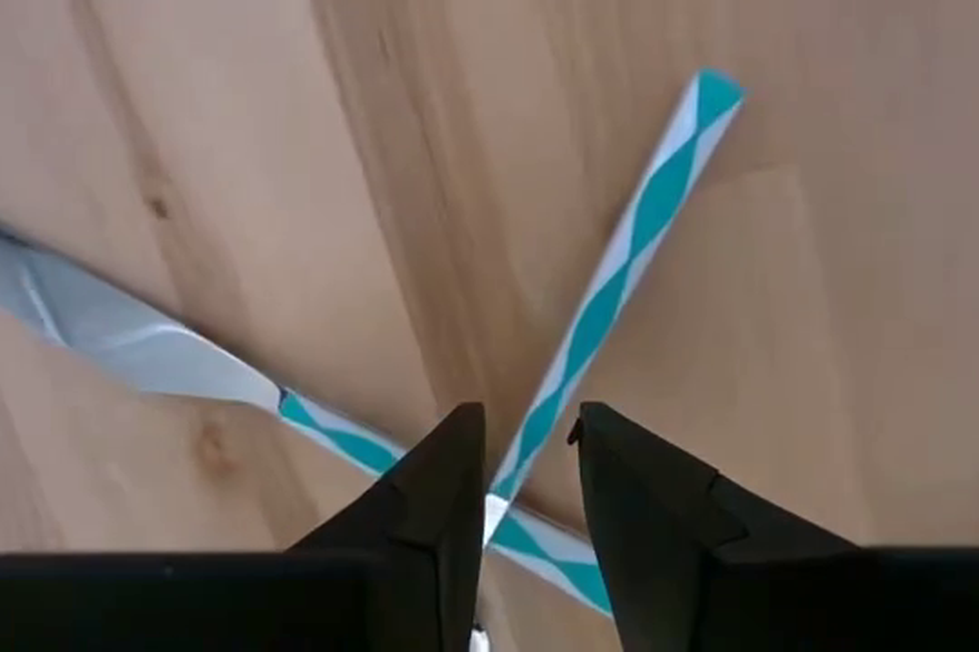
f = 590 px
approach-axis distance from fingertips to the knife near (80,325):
2.5 cm
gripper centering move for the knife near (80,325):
9.9 cm left, 1.3 cm up
